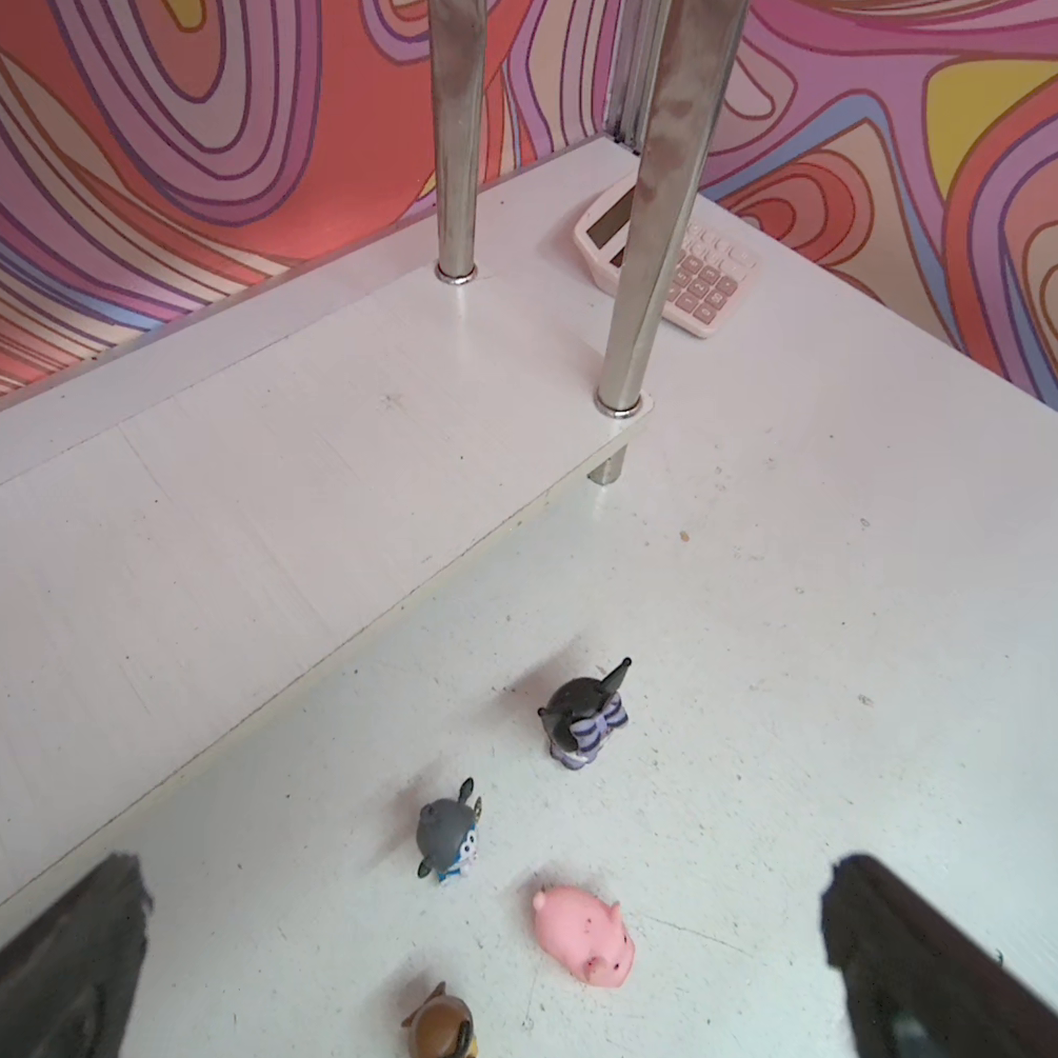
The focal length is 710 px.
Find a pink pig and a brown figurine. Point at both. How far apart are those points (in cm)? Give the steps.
Pink pig: at (585, 936), depth ≈ 31.1 cm
Brown figurine: at (441, 1045), depth ≈ 27.3 cm
Offset in the image plane ≈ 6.4 cm
Depth offset = 31.1 - 27.3 = 3.8 cm
Total distance = √(offset in the image plane² + depth offset²) = √(6.4² + 3.8²) = 7.4 cm
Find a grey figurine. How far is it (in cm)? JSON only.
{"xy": [446, 837], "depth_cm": 31.9}
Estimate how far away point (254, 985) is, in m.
0.318
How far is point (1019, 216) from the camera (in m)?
0.560
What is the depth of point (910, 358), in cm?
57.5
